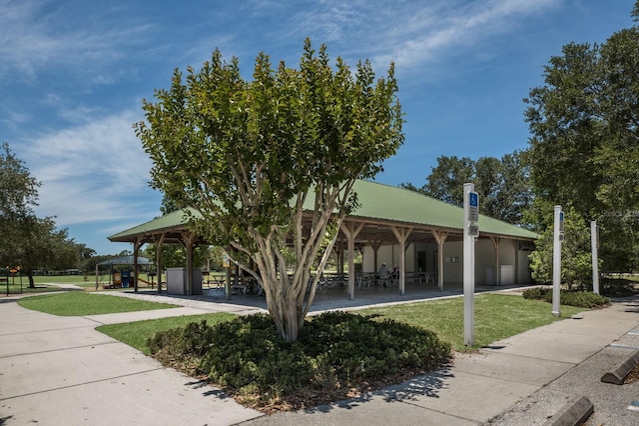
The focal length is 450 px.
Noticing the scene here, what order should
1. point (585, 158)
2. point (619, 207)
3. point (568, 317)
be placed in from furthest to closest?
point (585, 158) → point (619, 207) → point (568, 317)

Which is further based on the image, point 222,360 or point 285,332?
point 285,332

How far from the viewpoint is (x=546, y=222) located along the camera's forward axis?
2239 cm

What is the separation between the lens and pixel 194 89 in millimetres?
6180

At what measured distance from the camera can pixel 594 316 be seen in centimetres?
1168

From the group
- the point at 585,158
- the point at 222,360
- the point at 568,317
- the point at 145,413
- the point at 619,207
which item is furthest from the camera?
the point at 585,158

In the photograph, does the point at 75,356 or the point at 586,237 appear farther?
the point at 586,237

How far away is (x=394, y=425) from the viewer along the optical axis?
3.99 m

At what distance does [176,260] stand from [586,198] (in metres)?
24.4

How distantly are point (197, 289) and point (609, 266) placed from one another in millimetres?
17638

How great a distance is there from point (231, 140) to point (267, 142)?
49 centimetres

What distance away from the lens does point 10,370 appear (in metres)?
6.08

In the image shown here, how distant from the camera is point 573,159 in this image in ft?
59.5

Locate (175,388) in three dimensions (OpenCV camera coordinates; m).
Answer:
(-1.66, 2.02, 5.13)

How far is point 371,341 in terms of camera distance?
20.9 ft

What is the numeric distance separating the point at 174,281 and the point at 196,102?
14850 millimetres

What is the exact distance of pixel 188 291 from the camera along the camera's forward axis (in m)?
18.7

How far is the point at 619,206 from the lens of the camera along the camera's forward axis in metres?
13.8

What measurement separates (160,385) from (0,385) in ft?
6.43

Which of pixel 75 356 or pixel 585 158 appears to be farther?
pixel 585 158

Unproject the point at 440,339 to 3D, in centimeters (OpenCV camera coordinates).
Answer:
(216, 225, 792)

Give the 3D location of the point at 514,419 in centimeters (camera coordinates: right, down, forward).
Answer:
(182, 192, 415)

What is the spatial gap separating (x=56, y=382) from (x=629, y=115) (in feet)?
60.4
